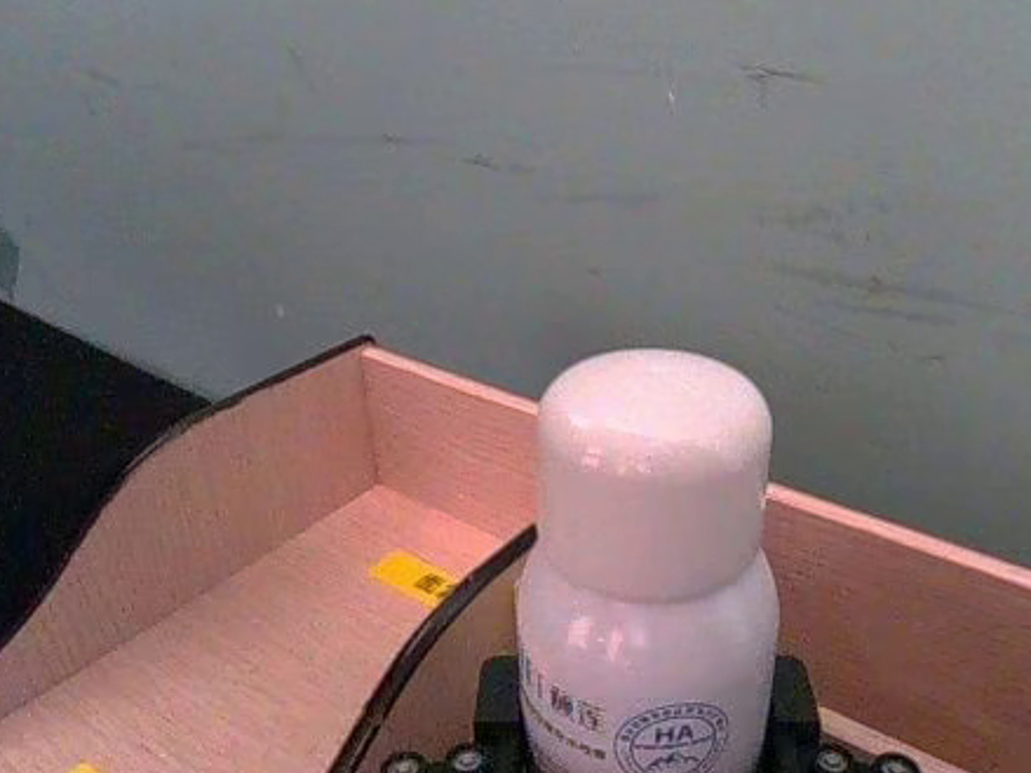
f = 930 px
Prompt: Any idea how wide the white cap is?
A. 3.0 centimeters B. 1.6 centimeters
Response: A

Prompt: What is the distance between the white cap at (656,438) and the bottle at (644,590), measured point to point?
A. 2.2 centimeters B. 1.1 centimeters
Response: A

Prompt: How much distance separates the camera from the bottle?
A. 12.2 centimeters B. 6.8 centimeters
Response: A

